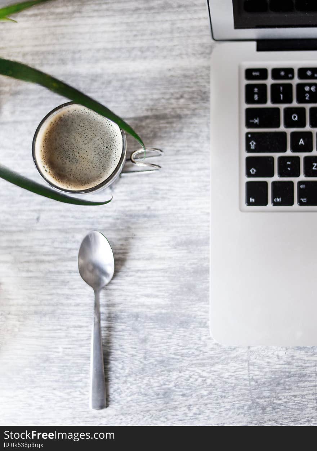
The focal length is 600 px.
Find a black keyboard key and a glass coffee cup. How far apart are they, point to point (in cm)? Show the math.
Black keyboard key: at (265, 142), depth ≈ 41.9 cm
Glass coffee cup: at (83, 150), depth ≈ 43.9 cm
Offset in the image plane ≈ 12.9 cm
Depth offset = 43.9 − 41.9 = 2.0 cm
Straight-line distance = √(offset in the image plane² + depth offset²) = √(12.9² + 2.0²) = 13.1 cm
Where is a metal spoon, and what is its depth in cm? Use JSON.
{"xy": [97, 279], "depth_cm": 46.1}
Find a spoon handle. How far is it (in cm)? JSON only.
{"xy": [97, 361], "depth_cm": 45.8}
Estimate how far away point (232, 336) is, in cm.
42.7
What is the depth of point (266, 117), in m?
0.418
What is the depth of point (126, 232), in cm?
46.7
